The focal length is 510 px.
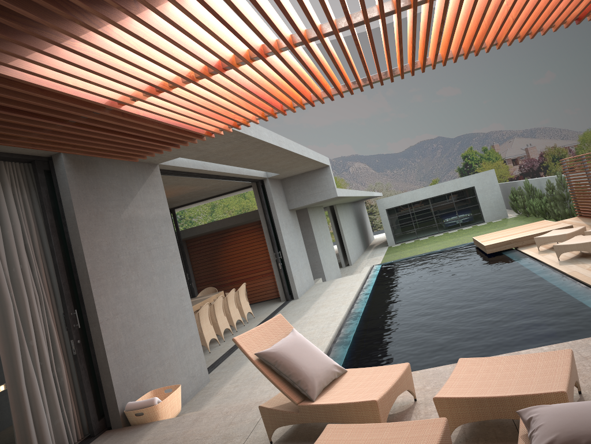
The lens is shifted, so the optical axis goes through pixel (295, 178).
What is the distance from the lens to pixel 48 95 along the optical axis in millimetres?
3354

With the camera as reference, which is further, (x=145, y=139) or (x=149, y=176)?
(x=149, y=176)

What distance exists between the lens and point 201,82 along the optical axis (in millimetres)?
3936

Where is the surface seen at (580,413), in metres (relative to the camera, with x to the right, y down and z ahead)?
(1.24, 1.02, 2.22)

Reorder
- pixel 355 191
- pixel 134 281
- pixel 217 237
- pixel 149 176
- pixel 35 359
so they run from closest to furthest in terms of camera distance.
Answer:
1. pixel 35 359
2. pixel 134 281
3. pixel 149 176
4. pixel 217 237
5. pixel 355 191

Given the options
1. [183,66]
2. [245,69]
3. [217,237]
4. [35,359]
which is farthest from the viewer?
[217,237]

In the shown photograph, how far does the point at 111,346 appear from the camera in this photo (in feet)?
17.9

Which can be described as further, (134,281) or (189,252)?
(189,252)

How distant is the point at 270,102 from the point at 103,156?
6.23 feet

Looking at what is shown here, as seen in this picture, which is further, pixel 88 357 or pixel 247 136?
pixel 247 136

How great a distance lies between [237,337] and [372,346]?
11.5 ft

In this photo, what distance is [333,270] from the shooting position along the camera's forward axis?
19201 millimetres

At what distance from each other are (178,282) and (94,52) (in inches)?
191

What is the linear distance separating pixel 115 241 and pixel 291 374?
3.13 m

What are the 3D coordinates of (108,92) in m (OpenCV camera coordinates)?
(-1.34, -0.62, 3.66)

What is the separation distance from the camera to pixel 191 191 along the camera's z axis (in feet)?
40.0

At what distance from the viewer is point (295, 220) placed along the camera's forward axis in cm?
1540

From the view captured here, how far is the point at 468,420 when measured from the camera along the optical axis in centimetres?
310

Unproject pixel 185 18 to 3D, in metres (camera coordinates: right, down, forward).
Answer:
(-0.63, -0.93, 2.94)

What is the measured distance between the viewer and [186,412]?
6.23 m

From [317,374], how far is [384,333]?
151 inches

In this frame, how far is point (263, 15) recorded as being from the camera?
116 inches

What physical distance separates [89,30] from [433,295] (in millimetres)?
8138
